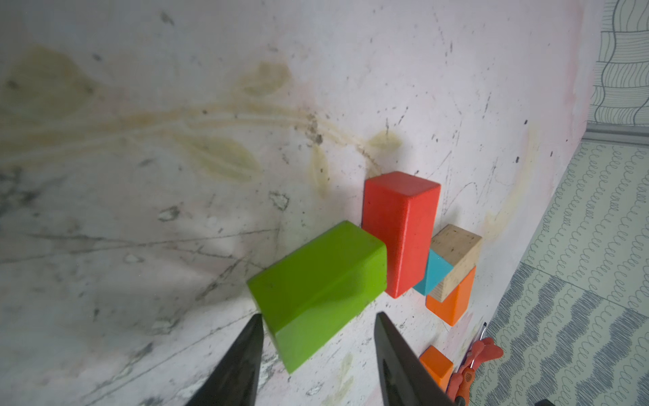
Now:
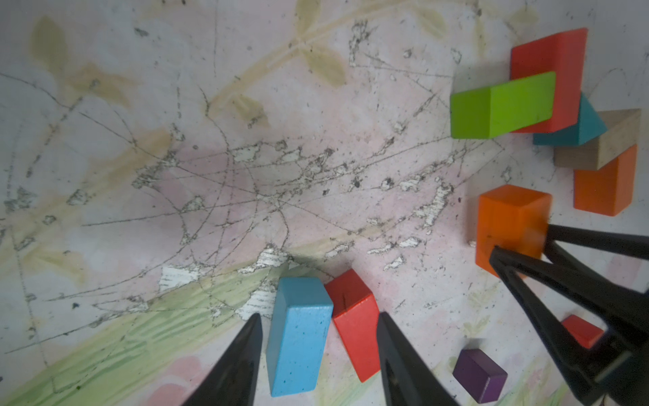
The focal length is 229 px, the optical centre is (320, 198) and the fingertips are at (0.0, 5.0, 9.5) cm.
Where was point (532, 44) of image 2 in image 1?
[386, 187]
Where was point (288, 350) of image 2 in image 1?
out of view
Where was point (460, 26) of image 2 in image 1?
[285, 160]
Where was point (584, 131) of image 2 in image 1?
[430, 282]
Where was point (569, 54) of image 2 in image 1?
[416, 217]
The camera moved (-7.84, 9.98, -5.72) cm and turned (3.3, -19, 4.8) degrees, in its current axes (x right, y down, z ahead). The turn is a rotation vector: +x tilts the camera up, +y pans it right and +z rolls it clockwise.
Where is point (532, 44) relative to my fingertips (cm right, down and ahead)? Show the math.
Same point in image 1: (386, 187)
Lens distortion: small
With the camera's turn undone = (386, 187) rotated by (-3.3, 19, -4.8) degrees = (480, 190)
Disparity in y = 190 - 44 = 146 px
Pixels from centre = 190 - 198 = -8 px
Depth = (focal length × move down - pixels from centre × move ahead) / disparity = (229 × 9.98 - (-8) × (-5.72)) / 146 = (2285.42 - 45.76) / 146 = 2239.66 / 146 = 15.3 cm
Right of the camera ≈ 14.3 cm
Down from the camera ≈ -9.7 cm
From the fingertips = (right, down, depth) - fingertips = (14.3, -9.7, 15.3) - (0.0, 5.0, 9.5) = (14.3, -14.7, 5.8) cm
Would the fingertips close on that exact spot? no
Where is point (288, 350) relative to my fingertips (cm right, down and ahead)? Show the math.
Same point in image 1: out of view, so can't triangulate
Depth by eye ≈ 13.0 cm
Right of the camera ≈ -1.8 cm
Down from the camera ≈ 8.1 cm
From the fingertips = (right, down, depth) - fingertips = (-1.8, 8.1, 13.0) - (0.0, 5.0, 9.5) = (-1.8, 3.1, 3.5) cm
Would the fingertips close on that exact spot? no
